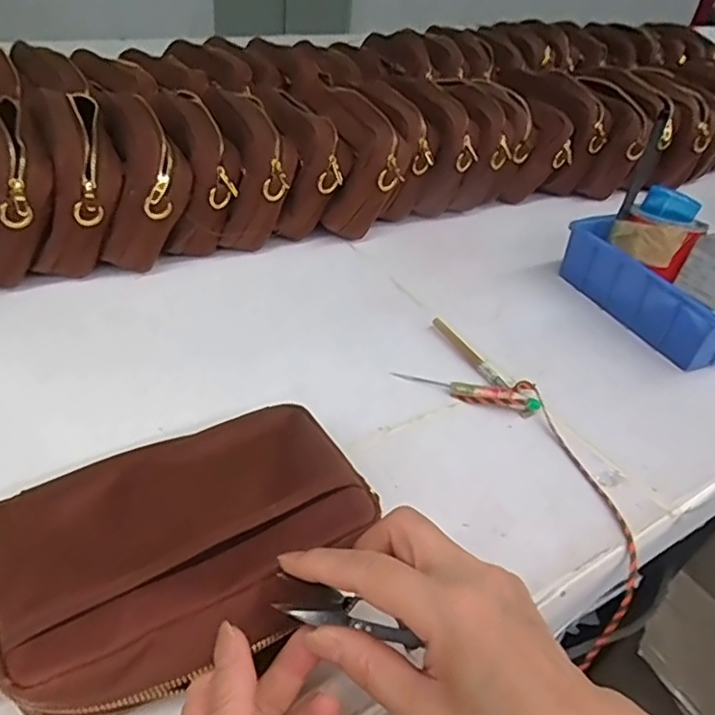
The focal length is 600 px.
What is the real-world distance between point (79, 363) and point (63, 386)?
0.103ft

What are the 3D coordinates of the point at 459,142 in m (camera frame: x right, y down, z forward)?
(0.117, -0.249, 0.695)

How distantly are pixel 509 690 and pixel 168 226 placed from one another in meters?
0.49

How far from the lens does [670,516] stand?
0.42 meters

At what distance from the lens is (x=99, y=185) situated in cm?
53.0

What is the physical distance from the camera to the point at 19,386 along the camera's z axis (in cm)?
48.3

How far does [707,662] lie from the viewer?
80.2 centimetres

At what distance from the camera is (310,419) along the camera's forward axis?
0.38 m

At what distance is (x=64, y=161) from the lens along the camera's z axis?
1.672ft

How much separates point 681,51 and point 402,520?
1.32 meters

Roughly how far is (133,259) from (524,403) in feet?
1.27

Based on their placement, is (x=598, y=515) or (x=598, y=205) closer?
(x=598, y=515)

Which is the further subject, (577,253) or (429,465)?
(577,253)

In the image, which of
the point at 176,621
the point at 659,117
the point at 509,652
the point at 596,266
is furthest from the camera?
the point at 659,117

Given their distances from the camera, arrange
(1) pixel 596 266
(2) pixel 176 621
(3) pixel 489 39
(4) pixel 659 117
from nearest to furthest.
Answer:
(2) pixel 176 621, (1) pixel 596 266, (4) pixel 659 117, (3) pixel 489 39

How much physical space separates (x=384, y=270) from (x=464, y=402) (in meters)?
0.22

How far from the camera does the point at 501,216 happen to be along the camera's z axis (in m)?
0.79

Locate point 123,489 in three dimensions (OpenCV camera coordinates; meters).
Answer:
(-0.125, 0.070, 0.321)

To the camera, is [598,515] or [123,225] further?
[123,225]

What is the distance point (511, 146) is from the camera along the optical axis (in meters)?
0.75

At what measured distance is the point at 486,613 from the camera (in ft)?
0.76

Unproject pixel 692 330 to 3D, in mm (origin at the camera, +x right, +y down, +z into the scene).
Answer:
(296, -24, 531)

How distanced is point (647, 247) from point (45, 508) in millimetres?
579
